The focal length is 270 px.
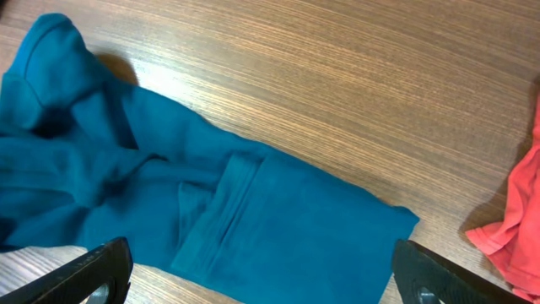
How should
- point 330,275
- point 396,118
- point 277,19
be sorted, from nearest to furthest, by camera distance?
point 330,275, point 396,118, point 277,19

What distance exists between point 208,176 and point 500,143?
31.4cm

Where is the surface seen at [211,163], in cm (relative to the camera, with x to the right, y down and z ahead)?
(-6.3, 1.4, 30.9)

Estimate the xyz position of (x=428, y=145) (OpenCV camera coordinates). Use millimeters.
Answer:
(174, -6, 295)

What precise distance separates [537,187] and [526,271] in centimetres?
7.9

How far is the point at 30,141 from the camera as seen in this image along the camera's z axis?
26.4 cm

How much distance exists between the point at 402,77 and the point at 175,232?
0.999 feet

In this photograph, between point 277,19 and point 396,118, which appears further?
point 277,19

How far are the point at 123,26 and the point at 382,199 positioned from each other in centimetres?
38.7

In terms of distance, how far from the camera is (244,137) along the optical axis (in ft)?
1.048

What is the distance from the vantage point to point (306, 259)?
278 mm

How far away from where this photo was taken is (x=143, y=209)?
296 mm

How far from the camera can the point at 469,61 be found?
0.988 ft

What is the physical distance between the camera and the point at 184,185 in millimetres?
295

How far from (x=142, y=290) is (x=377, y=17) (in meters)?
0.418

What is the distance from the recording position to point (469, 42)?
11.96 inches

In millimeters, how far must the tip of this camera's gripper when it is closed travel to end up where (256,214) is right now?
190

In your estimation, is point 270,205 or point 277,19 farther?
point 277,19

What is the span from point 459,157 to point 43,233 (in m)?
0.458

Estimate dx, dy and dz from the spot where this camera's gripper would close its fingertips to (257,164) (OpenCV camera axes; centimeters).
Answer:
(-1.0, -2.1, 19.2)

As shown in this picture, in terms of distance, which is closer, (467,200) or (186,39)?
(467,200)

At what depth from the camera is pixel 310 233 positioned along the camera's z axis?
0.279 metres

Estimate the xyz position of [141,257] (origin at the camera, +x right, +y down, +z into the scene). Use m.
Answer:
(-0.136, 0.114, 0.293)

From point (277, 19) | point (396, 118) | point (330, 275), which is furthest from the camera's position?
point (277, 19)

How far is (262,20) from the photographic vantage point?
33.6cm

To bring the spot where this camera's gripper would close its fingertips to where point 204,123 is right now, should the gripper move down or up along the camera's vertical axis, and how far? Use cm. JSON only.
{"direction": "up", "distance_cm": 6.7}

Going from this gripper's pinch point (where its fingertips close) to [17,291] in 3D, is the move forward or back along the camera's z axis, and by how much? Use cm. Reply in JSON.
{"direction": "back", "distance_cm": 3.6}
